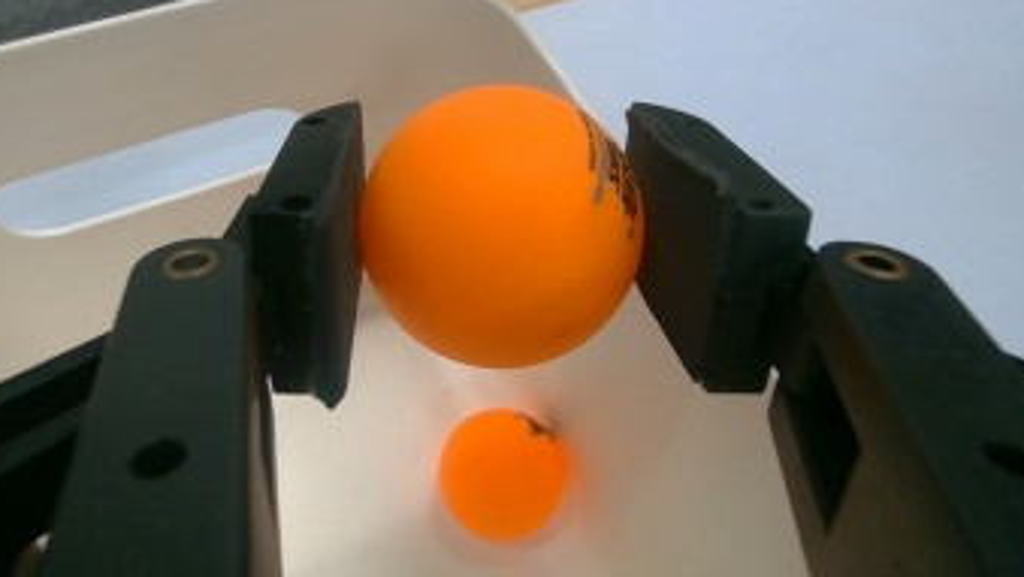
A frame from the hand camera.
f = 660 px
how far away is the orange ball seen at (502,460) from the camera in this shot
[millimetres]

213 millimetres

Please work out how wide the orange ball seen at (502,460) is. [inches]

1.6 inches

